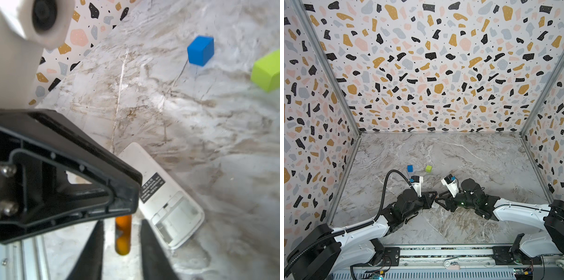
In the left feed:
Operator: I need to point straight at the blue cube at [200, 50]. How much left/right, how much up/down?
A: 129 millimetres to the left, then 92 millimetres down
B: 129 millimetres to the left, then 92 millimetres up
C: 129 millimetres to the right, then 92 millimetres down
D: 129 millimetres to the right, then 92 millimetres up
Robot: D
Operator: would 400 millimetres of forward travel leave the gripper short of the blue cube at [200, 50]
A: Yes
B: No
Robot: B
